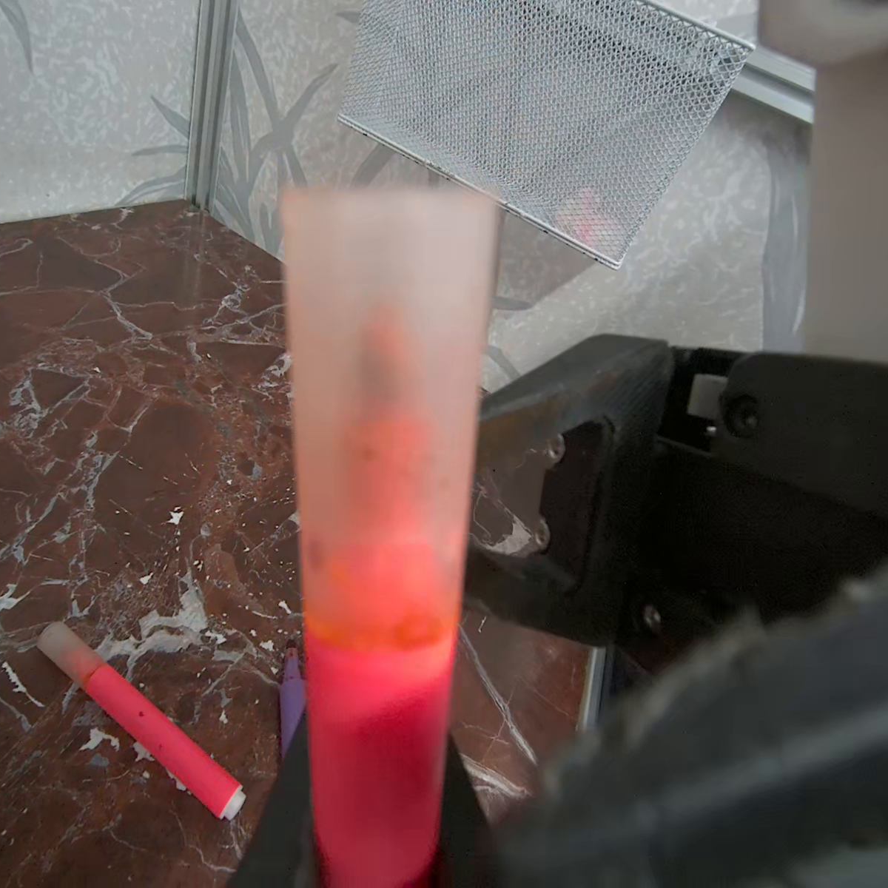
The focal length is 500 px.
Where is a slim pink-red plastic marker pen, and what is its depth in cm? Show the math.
Pixel: (76, 658)
Edge pixels: (44, 631), (239, 810)
Size in pixels = √((239 − 44)² + (810 − 631)²) = 265 px
Actual size ≈ 13.5 cm
Depth = focal length × actual size / size in pixels = 500 × 13.5 / 265 = 25.5 cm
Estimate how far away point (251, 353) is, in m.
0.53
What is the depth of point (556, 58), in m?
0.52
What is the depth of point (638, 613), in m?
0.12
